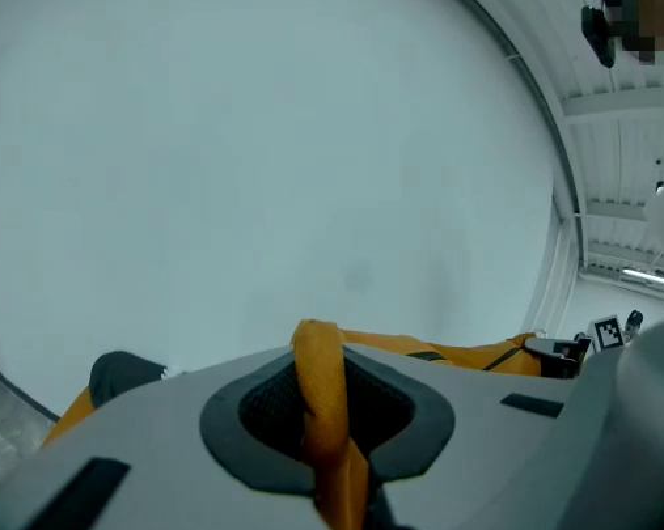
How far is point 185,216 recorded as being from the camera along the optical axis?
34.1 cm

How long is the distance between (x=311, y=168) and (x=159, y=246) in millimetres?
384

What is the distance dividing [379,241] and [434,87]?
0.632 m

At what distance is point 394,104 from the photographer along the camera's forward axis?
0.475 m

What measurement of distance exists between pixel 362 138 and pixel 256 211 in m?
0.336

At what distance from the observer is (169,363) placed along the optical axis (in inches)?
14.56

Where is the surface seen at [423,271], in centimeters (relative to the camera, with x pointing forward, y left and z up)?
(63.8, -30.8, -2.5)

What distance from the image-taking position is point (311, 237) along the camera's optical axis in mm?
460

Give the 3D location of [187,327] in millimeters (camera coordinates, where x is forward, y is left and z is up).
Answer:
(381, 327, -151)

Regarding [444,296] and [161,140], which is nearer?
[161,140]

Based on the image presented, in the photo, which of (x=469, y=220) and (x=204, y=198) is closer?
(x=204, y=198)

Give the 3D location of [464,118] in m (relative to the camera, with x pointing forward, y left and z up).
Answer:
(0.608, -0.557, 0.585)

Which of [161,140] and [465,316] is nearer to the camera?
[161,140]

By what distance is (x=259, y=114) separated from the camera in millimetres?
353

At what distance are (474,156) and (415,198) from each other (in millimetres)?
434

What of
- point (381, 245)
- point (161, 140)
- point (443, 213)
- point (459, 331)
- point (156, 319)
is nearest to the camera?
point (161, 140)

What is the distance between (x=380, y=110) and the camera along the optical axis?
0.463 meters

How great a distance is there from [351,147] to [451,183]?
41.8 centimetres

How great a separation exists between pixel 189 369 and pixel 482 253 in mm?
1140

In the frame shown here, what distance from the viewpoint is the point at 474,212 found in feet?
2.339

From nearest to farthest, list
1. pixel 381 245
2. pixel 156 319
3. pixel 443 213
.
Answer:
pixel 156 319, pixel 381 245, pixel 443 213

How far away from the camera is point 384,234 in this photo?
0.544 meters

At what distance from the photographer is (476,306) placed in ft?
2.668
